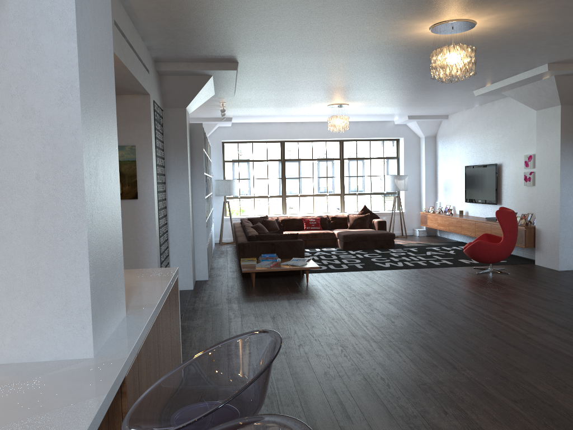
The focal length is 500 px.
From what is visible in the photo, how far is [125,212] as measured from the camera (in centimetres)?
561

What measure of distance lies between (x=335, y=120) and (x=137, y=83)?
5462mm

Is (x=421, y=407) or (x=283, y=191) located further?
(x=283, y=191)

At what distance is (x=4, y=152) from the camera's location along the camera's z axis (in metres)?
1.74

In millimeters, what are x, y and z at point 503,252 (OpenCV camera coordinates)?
(3268, 561, 7478)

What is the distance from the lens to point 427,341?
4.53 m

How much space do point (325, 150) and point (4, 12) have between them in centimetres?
1159

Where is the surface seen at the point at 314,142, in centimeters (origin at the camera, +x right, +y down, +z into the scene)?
(74, -190, 1304)

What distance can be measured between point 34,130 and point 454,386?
10.3 feet

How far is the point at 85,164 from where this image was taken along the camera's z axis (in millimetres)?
1809

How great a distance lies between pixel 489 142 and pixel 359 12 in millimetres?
6698

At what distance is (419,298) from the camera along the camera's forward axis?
615 cm

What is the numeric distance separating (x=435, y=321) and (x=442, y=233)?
7.79 m

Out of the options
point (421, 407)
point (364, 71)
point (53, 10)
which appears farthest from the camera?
point (364, 71)

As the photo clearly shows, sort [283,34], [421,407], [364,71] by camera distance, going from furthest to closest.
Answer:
1. [364,71]
2. [283,34]
3. [421,407]

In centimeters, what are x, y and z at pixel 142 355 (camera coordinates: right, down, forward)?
(-62, 61, 214)

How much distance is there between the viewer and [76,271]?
5.90 feet

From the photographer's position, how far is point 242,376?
5.46 feet

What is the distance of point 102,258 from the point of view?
2.00 m

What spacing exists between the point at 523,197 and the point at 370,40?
17.3ft

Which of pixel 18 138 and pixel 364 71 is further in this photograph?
pixel 364 71

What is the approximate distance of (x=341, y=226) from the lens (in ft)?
38.7
